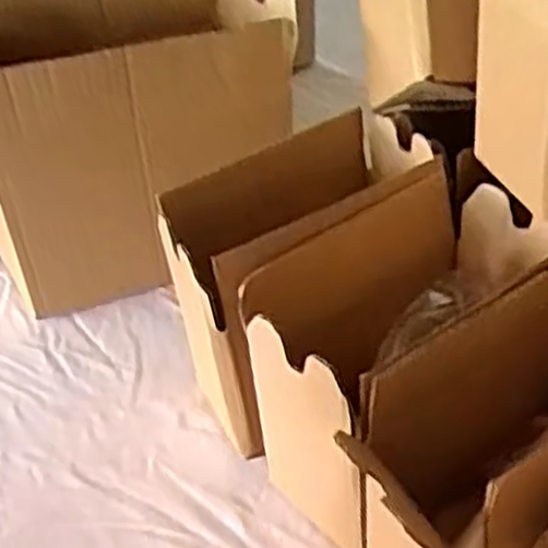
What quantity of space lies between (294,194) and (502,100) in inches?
7.80

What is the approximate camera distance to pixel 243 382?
0.56 metres

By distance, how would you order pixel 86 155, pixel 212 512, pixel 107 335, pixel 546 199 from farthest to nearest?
pixel 107 335 > pixel 86 155 > pixel 212 512 > pixel 546 199

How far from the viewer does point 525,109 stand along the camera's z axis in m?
0.50

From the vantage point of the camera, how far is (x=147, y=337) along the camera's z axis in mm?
717

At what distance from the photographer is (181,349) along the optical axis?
28.05 inches

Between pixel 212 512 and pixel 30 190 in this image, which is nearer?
pixel 212 512

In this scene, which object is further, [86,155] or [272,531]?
[86,155]

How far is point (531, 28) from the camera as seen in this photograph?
48.1 cm

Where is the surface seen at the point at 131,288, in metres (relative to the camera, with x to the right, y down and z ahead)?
(-0.120, 0.013, 0.735)

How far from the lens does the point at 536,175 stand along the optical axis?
512 mm

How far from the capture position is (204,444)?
0.62 metres

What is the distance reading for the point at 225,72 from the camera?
2.051 ft

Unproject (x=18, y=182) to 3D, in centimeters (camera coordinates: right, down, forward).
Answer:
(-19.0, -6.7, 65.7)

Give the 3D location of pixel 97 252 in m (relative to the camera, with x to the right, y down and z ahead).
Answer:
(-0.142, -0.017, 0.708)

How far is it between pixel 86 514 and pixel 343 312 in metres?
0.22

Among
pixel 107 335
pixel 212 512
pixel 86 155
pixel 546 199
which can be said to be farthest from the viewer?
pixel 107 335

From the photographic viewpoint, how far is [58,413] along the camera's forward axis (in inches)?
25.74

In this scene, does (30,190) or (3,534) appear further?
(30,190)

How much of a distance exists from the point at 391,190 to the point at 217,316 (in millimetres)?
139

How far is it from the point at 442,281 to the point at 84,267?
0.969 feet

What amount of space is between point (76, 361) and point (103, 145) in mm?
174

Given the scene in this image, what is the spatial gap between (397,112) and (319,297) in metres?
0.16
